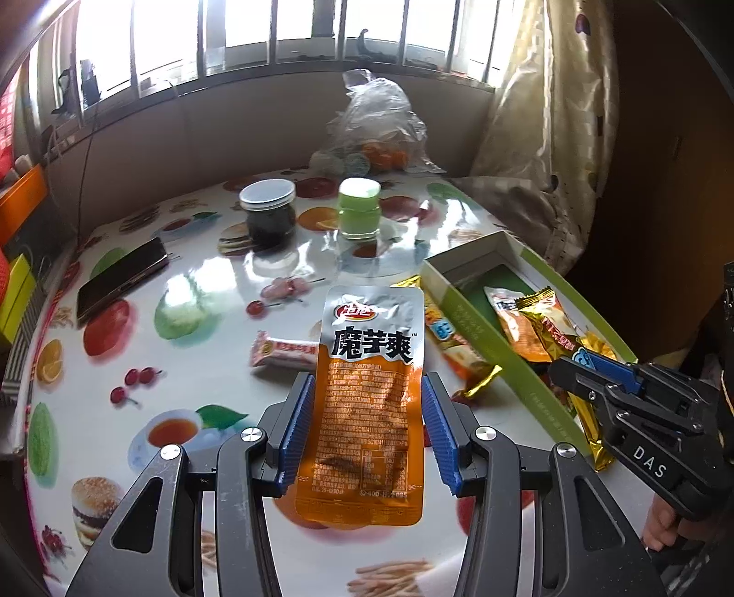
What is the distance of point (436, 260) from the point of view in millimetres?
282

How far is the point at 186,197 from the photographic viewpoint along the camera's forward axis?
16.55 inches

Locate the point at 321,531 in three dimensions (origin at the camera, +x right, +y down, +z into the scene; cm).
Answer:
(-2.9, 14.9, 14.4)

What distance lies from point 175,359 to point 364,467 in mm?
209

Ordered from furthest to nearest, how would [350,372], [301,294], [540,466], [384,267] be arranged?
[384,267] → [301,294] → [350,372] → [540,466]

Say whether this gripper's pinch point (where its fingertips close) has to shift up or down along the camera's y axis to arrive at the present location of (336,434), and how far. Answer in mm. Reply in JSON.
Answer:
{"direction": "down", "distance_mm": 20}

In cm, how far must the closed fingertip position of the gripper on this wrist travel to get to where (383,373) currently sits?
1.0

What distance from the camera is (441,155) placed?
64.9 centimetres

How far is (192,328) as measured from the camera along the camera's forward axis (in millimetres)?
242

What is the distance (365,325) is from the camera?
5.70 inches

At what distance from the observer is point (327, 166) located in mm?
456

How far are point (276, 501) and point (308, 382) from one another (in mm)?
118

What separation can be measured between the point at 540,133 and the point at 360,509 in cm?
84.9

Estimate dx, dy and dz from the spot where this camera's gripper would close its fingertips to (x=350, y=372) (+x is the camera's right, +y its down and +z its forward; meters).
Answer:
(-0.006, -0.005, 0.000)

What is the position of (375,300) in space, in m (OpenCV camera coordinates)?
(0.006, -0.005, 0.155)

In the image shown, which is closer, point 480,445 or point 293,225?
point 480,445

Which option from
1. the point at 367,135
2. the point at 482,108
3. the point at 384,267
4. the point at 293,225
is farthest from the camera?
the point at 482,108

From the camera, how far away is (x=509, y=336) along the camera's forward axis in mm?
225

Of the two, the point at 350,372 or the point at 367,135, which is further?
the point at 367,135

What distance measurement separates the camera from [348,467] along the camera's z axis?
0.349 ft

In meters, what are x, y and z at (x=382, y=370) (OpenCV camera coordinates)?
(0.008, 0.029, 0.131)

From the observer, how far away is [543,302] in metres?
0.165

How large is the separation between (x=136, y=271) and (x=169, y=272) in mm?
54

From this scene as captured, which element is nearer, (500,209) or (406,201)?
(406,201)

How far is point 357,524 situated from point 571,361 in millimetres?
147

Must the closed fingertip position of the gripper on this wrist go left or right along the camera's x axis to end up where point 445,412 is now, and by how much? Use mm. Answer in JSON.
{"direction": "right", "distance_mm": 28}

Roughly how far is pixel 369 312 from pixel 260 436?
0.090 metres
